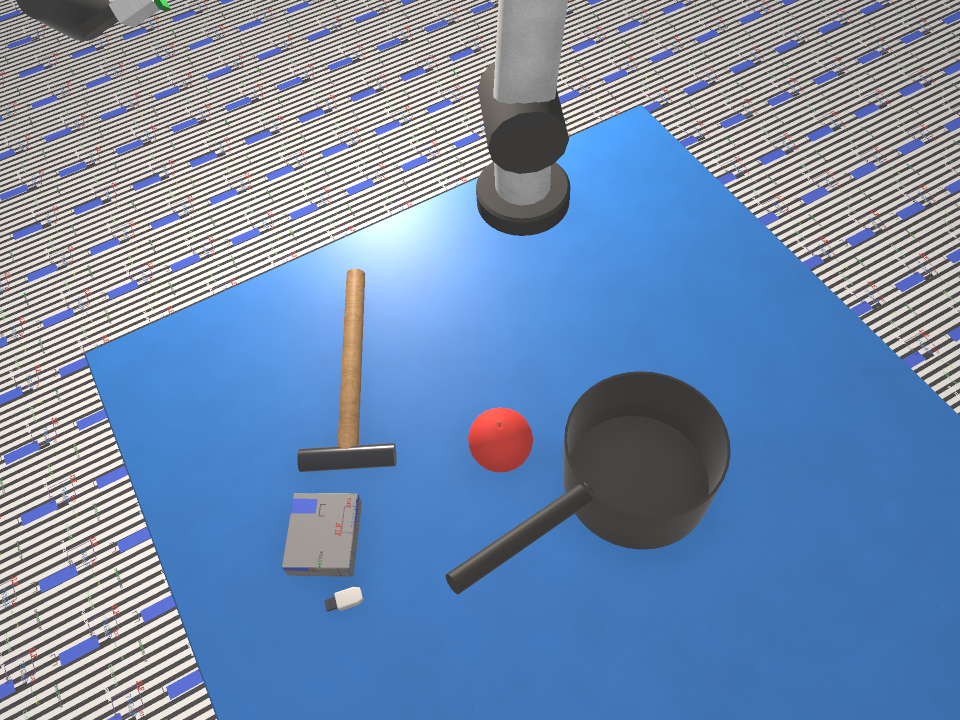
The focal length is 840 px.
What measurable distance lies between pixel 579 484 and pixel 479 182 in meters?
0.493

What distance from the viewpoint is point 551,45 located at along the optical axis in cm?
92.8

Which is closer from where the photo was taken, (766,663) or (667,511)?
(766,663)

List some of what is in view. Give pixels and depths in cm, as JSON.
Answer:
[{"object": "hammer", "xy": [349, 398], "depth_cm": 99.3}, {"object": "box", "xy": [322, 534], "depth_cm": 90.0}]

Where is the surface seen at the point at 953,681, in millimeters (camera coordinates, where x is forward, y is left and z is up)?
(817, -462, -314)

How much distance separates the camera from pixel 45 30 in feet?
8.386

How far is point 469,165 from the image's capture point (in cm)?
215.9

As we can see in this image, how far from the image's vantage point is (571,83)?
2309 mm

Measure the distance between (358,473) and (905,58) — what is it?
2096 millimetres

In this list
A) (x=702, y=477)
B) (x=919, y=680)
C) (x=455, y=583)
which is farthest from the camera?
(x=702, y=477)

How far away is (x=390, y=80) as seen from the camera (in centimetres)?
235.3

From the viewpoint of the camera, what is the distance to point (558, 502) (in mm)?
830

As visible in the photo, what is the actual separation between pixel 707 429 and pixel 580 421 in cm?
13.8

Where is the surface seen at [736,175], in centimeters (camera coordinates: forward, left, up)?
(209.4, -64.2, 46.2)

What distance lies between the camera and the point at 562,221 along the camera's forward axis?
1.158 meters

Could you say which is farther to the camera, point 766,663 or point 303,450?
point 303,450

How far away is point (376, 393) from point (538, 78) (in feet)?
1.368

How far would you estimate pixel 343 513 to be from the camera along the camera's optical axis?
91.2 centimetres
